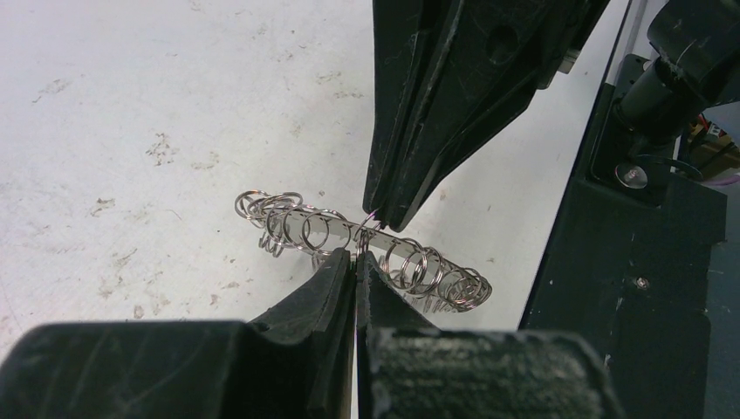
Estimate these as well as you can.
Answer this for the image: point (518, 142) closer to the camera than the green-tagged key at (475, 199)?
not in this picture
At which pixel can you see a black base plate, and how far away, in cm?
(628, 261), 32.0 centimetres
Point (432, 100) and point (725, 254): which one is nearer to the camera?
point (432, 100)
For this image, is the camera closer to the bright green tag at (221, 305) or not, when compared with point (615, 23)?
not in the image
